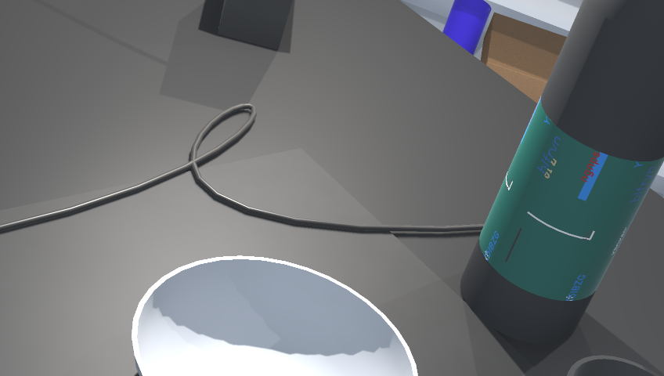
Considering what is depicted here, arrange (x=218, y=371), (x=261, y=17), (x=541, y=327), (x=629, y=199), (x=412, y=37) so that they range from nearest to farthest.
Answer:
(x=218, y=371), (x=629, y=199), (x=541, y=327), (x=261, y=17), (x=412, y=37)

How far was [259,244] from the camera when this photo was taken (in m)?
0.820

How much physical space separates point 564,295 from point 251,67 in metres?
0.365

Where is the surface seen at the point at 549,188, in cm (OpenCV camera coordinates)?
(13.8, 0.0, 75.7)

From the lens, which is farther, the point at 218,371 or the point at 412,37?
the point at 412,37

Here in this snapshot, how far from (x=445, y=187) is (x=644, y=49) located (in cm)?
28.7

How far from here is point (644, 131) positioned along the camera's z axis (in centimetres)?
72.1

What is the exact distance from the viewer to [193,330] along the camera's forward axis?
2.333 feet

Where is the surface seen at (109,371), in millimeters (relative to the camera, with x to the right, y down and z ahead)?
(-127, 105, 683)

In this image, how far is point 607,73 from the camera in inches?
27.91

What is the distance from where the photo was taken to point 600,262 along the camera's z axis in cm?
78.5

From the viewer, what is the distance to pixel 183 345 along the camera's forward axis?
0.702 metres

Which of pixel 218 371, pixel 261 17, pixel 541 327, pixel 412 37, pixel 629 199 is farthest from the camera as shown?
pixel 412 37

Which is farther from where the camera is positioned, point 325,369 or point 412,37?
point 412,37

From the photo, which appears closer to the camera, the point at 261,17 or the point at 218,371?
the point at 218,371

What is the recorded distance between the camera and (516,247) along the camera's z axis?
78.6 centimetres

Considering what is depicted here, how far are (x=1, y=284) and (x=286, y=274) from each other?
0.171 metres

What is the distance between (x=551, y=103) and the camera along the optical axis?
2.452 ft

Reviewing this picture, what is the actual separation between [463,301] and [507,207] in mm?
83

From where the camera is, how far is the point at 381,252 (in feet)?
2.798

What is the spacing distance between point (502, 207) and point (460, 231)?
11.6 cm

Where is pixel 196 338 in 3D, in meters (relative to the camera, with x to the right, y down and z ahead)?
(-0.080, 0.089, 0.711)

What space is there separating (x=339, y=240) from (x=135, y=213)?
14.5cm
